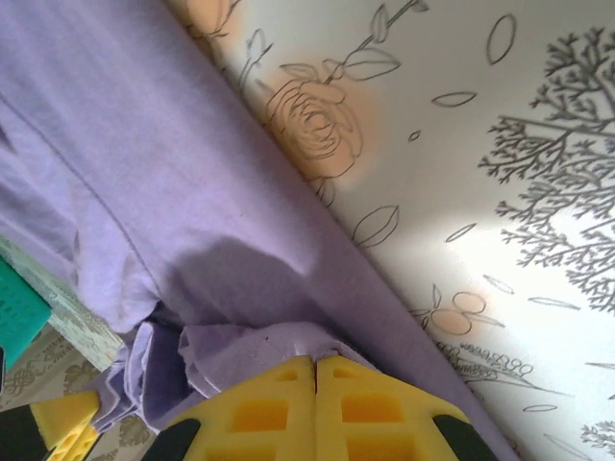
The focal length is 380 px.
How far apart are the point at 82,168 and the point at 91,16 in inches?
3.17

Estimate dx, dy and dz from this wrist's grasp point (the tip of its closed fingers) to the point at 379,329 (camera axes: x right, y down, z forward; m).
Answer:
(0.020, -0.005, 0.020)

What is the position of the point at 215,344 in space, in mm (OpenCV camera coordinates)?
(-39, 47, 155)

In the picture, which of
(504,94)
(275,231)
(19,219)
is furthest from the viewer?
(19,219)

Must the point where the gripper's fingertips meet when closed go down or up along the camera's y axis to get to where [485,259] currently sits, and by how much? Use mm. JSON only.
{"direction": "up", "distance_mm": 29}

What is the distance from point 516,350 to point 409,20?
0.288ft

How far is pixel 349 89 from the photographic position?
0.266 ft

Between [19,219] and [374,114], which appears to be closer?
[374,114]

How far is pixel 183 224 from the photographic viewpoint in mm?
144

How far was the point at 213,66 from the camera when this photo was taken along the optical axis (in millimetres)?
97

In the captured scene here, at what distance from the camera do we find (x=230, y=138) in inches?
4.09

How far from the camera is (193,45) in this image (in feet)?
0.31

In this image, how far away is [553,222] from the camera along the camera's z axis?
0.07 m

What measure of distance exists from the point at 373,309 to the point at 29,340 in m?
0.50

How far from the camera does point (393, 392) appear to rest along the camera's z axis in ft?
0.23

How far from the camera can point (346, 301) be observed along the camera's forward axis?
0.370 feet

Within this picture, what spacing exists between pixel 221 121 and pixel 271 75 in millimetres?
21

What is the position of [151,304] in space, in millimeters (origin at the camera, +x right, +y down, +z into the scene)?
(-86, 40, 202)

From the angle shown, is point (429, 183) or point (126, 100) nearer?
point (429, 183)

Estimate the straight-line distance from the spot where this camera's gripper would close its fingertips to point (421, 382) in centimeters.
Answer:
4.0

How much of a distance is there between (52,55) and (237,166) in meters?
0.09

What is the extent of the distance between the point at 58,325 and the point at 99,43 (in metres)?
0.57

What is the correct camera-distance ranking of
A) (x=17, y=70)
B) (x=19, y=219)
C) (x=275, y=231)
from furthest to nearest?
(x=19, y=219)
(x=17, y=70)
(x=275, y=231)

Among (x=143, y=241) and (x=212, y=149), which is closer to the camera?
(x=212, y=149)

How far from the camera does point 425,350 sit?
4.51 inches

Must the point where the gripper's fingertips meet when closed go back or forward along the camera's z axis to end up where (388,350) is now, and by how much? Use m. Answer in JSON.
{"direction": "forward", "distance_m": 0.021}

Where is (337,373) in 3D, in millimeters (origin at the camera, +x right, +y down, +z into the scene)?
(6, 31, 81)
